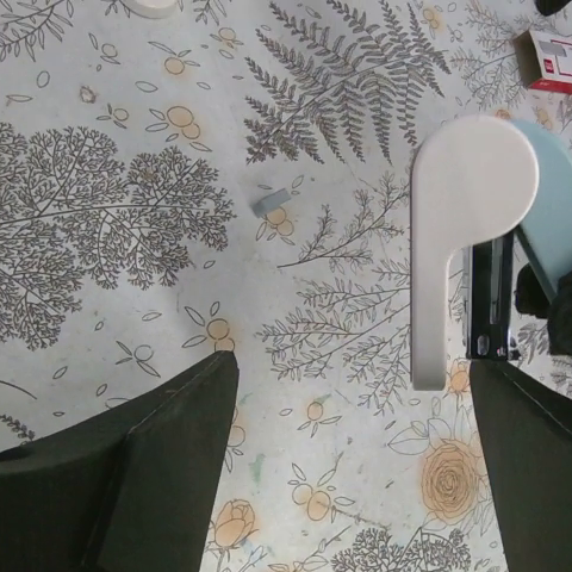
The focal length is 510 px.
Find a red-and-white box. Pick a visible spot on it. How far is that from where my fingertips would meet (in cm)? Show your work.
Where the fingertips would meet: pixel (355, 356), depth ≈ 14.9 cm
Red-and-white box: pixel (555, 58), depth ≈ 35.8 cm
Ahead = object depth - fingertip depth = 35.8 - 14.9 = 20.9 cm
Right of the fingertips ≈ 13.8 cm
Down from the fingertips ≈ -18.2 cm
Distance = sqrt(ahead^2 + right^2 + down^2) = sqrt(20.9^2 + 13.8^2 + (-18.2)^2) = 31.0 cm
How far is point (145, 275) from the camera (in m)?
0.21
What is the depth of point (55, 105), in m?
0.20
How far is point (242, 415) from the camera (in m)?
0.22
